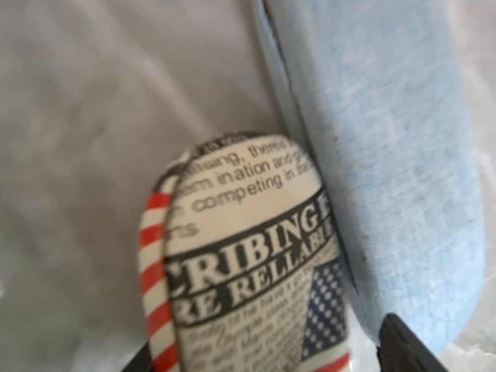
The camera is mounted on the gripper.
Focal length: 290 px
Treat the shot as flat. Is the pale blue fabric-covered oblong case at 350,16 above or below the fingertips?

In the shot, the pale blue fabric-covered oblong case at 350,16 is above the fingertips.

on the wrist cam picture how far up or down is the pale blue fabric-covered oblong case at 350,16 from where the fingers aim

It's 8.5 cm up.

